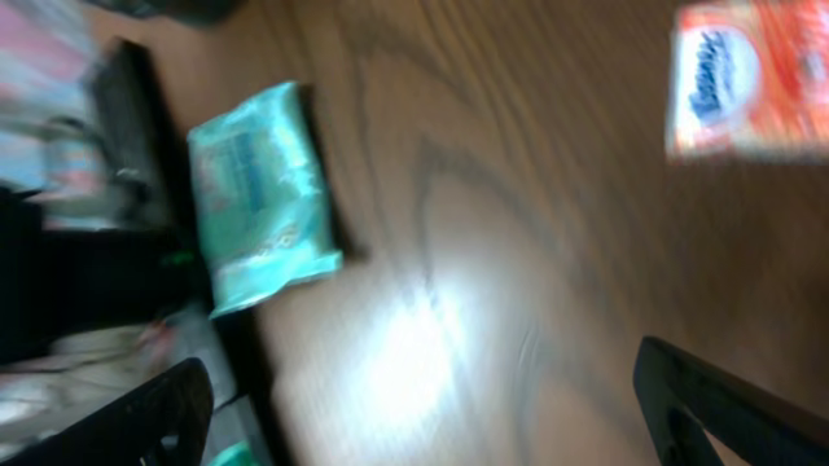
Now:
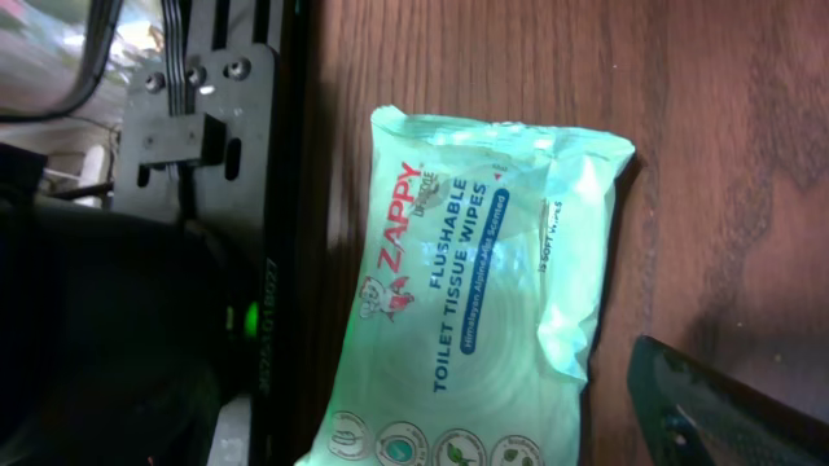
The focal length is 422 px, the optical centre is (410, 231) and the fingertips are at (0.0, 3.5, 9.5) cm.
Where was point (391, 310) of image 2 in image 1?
[219, 208]
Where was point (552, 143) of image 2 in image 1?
[256, 103]
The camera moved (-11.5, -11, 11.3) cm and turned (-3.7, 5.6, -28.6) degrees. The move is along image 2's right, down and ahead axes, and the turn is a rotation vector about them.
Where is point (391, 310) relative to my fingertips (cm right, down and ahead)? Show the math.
Same point in image 1: (219, 208)
Lens distortion: small
With the camera's turn undone = (219, 208) rotated by (3.7, -5.6, 28.6) degrees = (210, 75)
Parallax in y = 75 - 310 = -235 px
Pixels from centre = 75 - 231 = -156 px
Depth = (focal length × move down - pixels from centre × move ahead) / parallax = (422 × (-11) - (-156) × 11.3) / (-235) = (-4642 - (-1762.8)) / (-235) = -2879.2 / (-235) = 12.3 cm
Right of the camera = (x - centre x) × depth / focal length = (391 - 410) × 12.3 / 422 = -0.6 cm
Down from the camera = (y - centre y) × depth / focal length = (310 - 231) × 12.3 / 422 = 2.3 cm
From the fingertips = (right, down, depth) - fingertips = (-0.6, 2.3, 12.3) - (0.0, 3.5, 9.5) = (-0.6, -1.2, 2.8) cm
Is that point where the fingertips would close? no
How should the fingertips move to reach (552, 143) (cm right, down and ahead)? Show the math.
Same point in image 1: (256, 103)
Lens distortion: small
With the camera's turn undone = (256, 103) rotated by (3.7, -5.6, 28.6) degrees = (298, -4)
Parallax in x = 298 - 552 = -254 px
Pixels from centre = 298 - 410 = -112 px
Depth = (focal length × move right - pixels from centre × move ahead) / parallax = (422 × (-11.5) - (-112) × 11.3) / (-254) = (-4853 - (-1265.6)) / (-254) = -3587.4 / (-254) = 14.1 cm
Right of the camera = (x - centre x) × depth / focal length = (552 - 410) × 14.1 / 422 = 4.7 cm
Down from the camera = (y - centre y) × depth / focal length = (143 - 231) × 14.1 / 422 = -2.9 cm
From the fingertips = (right, down, depth) - fingertips = (4.7, -2.9, 14.1) - (0.0, 3.5, 9.5) = (4.7, -6.4, 4.6) cm
Is that point where the fingertips would close? no
